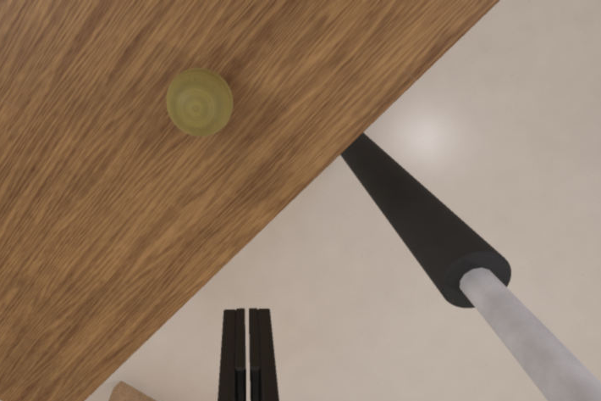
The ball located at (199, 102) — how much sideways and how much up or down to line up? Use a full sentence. The end effector points straight at the ball located at (199, 102) after shifting 1.6 in left and 0.5 in up.
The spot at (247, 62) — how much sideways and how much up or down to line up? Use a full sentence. The end effector points straight at the spot at (247, 62) after shifting 0.2 in right and 1.7 in up.
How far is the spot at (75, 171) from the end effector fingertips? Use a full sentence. The distance from the fingertips to the spot at (75, 171) is 16.2 in.
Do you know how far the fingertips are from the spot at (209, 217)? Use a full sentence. Measured at the fingertips, my distance to the spot at (209, 217) is 14.8 in.
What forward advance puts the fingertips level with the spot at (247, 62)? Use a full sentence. Moving straight along its axis, the tool tip reaches the level of the spot at (247, 62) after 13.7 in.
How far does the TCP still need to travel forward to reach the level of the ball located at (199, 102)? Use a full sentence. Moving straight along its axis, the tool tip reaches the level of the ball located at (199, 102) after 11.1 in.
